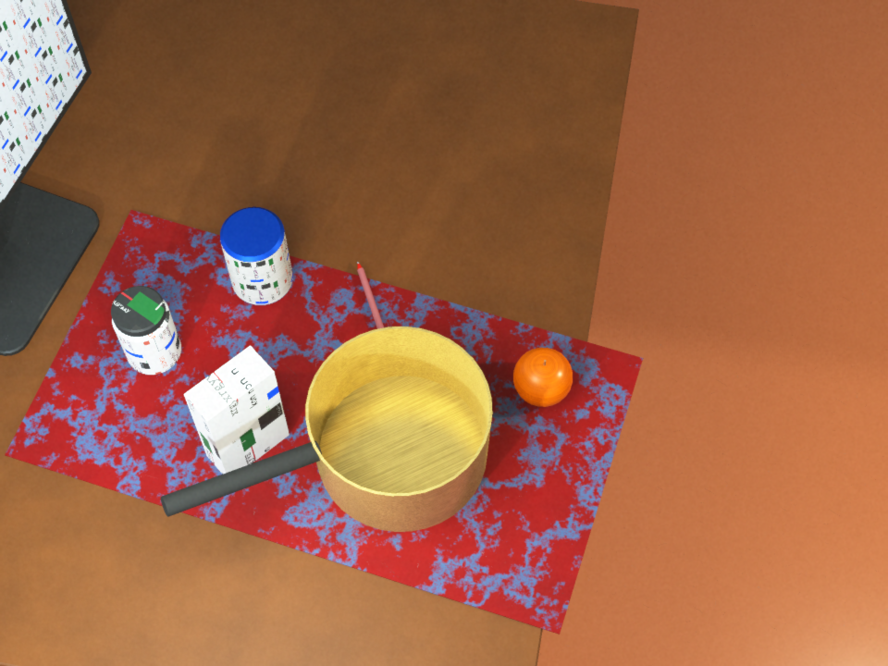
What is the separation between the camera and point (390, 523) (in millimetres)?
1588

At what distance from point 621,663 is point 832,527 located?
0.416 metres

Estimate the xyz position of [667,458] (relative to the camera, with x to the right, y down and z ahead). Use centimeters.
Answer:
(36.8, 20.7, 239.9)

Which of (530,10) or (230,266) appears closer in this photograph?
(230,266)

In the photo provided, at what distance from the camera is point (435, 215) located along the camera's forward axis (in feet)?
5.936

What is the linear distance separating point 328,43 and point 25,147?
43.5cm

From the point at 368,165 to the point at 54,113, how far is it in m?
0.389

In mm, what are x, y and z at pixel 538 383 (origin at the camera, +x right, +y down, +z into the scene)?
(106, 57, 1635)

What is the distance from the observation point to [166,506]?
1475 millimetres

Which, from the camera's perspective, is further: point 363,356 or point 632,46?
point 632,46

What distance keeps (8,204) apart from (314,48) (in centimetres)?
44.6

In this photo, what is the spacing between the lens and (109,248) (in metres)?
1.788

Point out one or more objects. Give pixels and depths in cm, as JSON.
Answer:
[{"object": "box", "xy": [238, 412], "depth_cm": 153.2}, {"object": "pen", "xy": [370, 297], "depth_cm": 174.3}]

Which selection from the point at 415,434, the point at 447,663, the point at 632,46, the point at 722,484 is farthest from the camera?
the point at 722,484

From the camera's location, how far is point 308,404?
155.9 cm

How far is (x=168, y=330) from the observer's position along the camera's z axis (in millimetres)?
1648

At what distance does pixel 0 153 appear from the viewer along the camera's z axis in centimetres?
167.4

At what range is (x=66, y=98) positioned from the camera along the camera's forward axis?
5.830 ft
